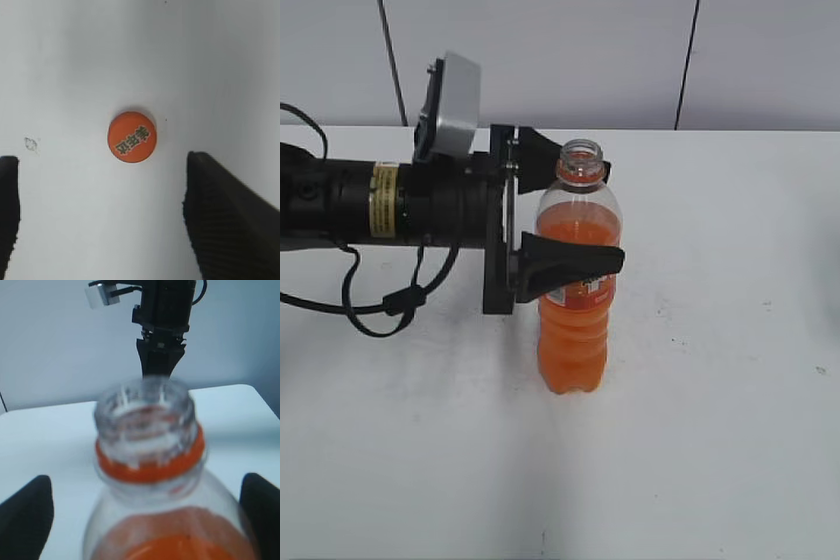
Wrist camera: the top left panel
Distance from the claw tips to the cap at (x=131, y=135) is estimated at 94 mm.
